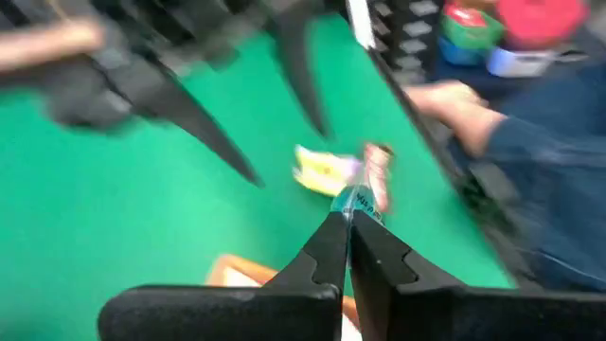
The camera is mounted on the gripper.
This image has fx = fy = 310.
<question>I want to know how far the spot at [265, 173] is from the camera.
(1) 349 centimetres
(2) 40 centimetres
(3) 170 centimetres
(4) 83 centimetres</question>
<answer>2</answer>
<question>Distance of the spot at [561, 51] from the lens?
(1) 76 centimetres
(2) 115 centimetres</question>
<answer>1</answer>
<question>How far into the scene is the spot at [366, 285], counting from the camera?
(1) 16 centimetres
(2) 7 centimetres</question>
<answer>2</answer>
